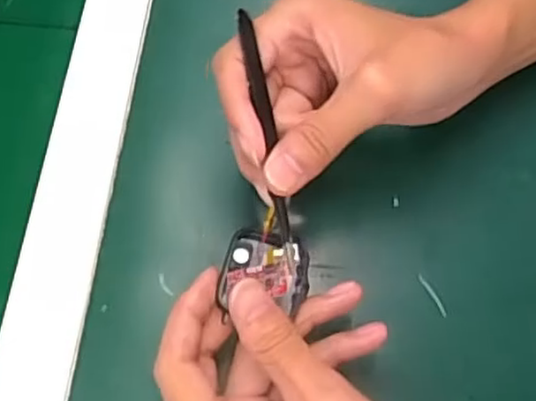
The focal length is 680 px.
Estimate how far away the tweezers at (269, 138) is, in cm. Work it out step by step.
Edges: (244, 10), (286, 242)
Physical size across the line of sight ≈ 10.6 cm
Apparent size = √((286 - 244)² + (242 - 10)²) = 236 px
Distance from the camera = focal length · physical size / apparent size = 680 · 10.6 / 236 = 30.5 cm
